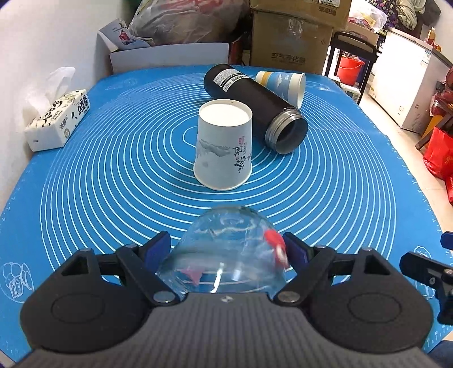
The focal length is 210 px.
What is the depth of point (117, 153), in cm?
26.5
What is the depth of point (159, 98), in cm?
37.7
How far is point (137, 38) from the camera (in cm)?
42.2
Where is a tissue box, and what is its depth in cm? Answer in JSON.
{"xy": [60, 123], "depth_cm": 25.5}
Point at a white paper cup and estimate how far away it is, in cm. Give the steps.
Position in the image: (222, 166)
Edges: (222, 190), (223, 99)
Span in the image = sqrt((223 - 222)^2 + (190 - 99)^2) = 91 px
Real span ≈ 9.7 cm
Distance from the camera = focal length * real span / span in the image = 210 * 9.7 / 91 = 22.4 cm
